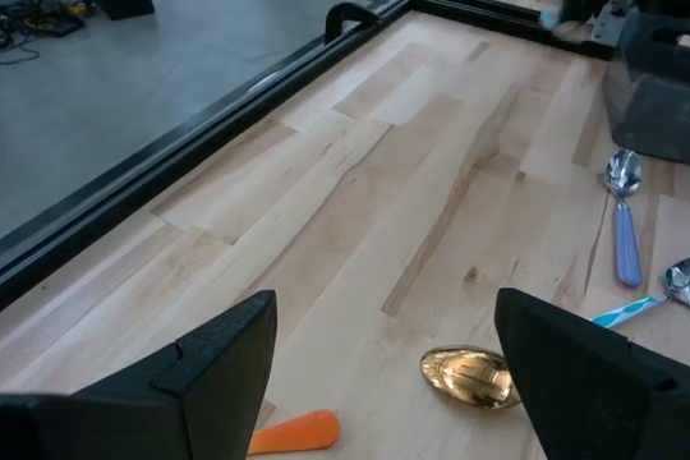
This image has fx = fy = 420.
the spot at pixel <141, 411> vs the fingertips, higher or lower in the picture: lower
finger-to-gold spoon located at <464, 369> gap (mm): 188
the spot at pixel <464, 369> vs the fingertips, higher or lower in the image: lower
